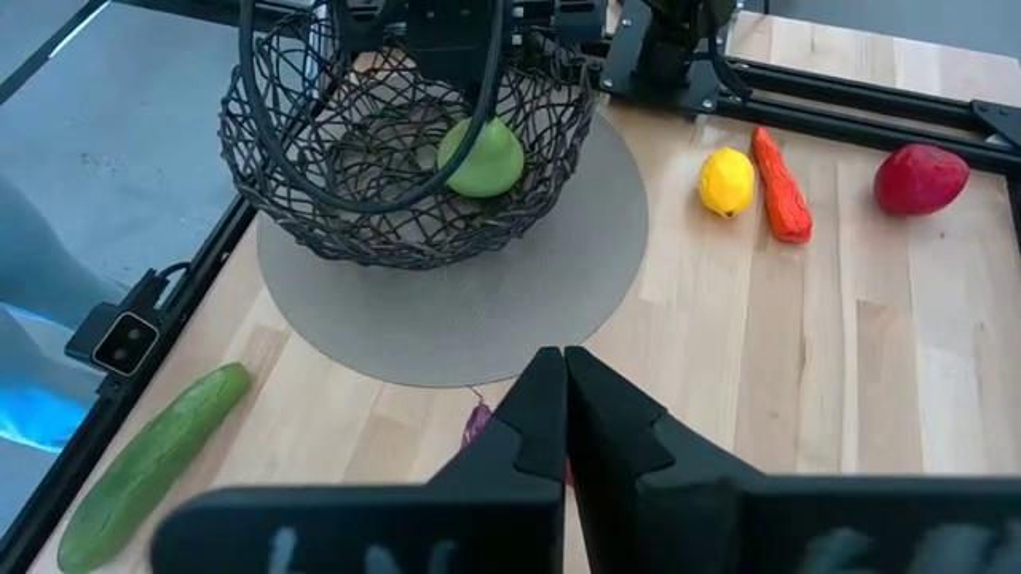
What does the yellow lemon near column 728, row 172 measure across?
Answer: 4.7 centimetres, roughly.
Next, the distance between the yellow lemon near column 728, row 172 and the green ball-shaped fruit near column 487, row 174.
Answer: Best guess: 22.4 centimetres.
